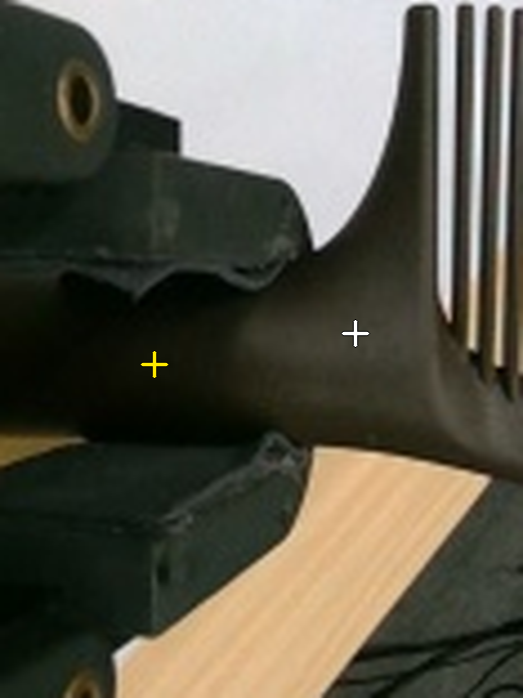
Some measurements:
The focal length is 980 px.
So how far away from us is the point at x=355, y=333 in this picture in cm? 9.5cm
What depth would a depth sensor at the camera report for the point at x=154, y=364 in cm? 9.8cm
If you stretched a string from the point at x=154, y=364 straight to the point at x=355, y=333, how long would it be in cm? 2.0cm
